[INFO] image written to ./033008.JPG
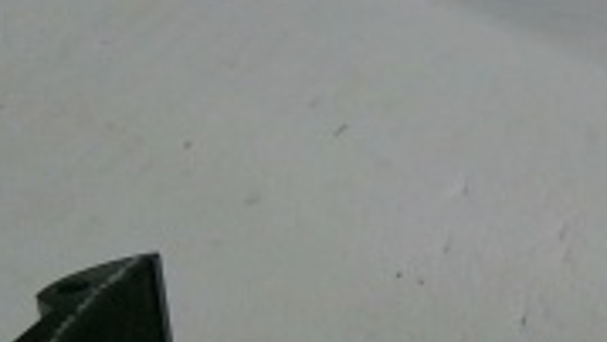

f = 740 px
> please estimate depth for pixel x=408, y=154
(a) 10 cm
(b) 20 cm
b
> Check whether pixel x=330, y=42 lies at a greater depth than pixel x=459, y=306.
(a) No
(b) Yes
b
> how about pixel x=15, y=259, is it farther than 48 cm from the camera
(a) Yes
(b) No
b
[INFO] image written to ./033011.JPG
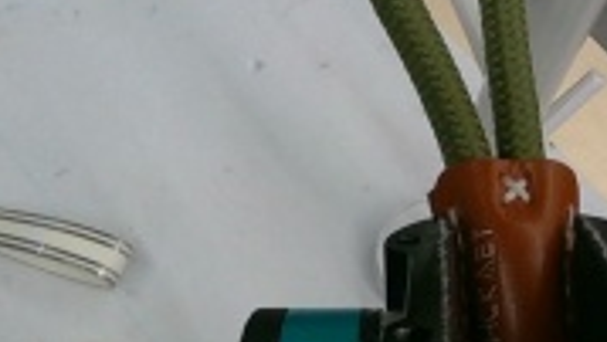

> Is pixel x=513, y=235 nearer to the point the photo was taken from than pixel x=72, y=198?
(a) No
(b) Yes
b
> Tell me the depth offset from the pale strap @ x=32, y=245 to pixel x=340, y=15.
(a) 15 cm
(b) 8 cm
b
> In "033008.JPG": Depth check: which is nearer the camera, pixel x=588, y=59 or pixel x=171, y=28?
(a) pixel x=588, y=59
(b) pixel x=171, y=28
a
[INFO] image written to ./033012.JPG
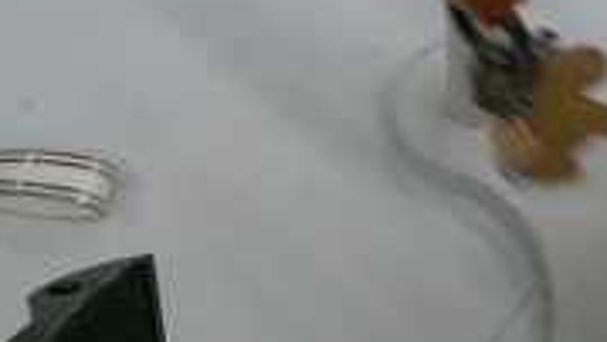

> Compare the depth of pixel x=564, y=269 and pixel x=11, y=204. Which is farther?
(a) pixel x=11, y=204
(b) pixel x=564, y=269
a
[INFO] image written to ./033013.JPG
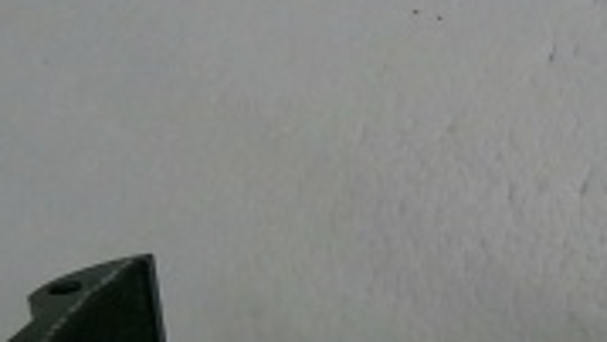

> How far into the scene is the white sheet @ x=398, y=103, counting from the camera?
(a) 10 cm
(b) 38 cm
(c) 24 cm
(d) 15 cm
d
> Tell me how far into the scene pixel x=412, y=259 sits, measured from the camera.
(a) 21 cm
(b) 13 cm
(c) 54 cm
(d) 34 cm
b
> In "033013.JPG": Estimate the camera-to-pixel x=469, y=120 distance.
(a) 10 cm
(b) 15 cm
b
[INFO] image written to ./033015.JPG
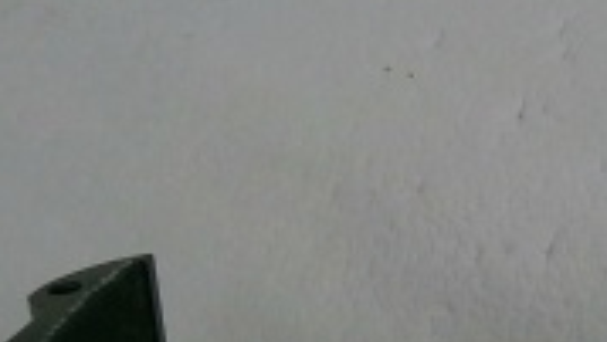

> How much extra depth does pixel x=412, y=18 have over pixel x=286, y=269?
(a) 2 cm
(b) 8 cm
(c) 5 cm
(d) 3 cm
d
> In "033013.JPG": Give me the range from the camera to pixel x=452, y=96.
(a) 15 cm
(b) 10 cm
a
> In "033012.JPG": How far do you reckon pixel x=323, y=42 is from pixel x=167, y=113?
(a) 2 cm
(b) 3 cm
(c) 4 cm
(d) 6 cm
d
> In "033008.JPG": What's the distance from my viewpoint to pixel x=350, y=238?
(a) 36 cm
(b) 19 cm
b
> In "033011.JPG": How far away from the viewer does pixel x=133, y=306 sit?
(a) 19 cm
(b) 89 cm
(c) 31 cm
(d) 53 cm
c
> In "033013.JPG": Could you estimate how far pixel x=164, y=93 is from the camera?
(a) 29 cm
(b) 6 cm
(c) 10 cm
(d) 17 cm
d
